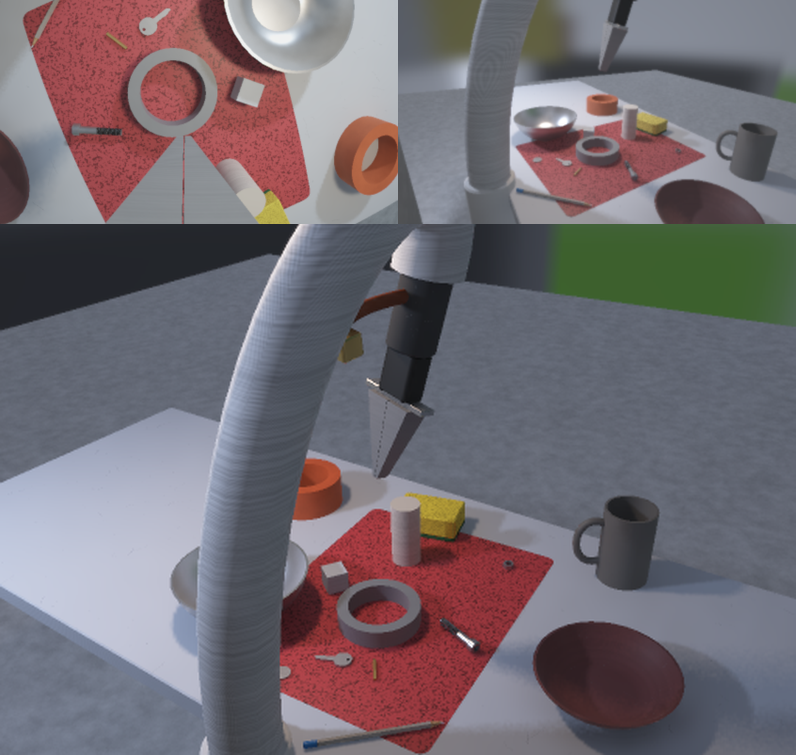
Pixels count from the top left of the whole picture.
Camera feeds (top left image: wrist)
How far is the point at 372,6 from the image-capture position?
38.6cm

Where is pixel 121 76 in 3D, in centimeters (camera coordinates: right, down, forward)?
(-9.3, -4.2, 35.0)

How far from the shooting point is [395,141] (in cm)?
38.4

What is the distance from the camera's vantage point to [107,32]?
0.333 meters

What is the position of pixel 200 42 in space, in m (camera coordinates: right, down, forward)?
(0.003, -0.084, 0.357)

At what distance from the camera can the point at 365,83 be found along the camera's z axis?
0.408 metres

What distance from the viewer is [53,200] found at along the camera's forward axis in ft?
1.205

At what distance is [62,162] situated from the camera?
0.359 m

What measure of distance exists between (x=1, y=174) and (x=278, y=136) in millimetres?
386

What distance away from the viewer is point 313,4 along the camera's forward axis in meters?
0.359

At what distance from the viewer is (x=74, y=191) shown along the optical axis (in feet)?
1.211

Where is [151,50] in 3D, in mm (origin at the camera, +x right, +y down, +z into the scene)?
(-56, -74, 349)

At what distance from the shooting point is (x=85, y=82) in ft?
1.127
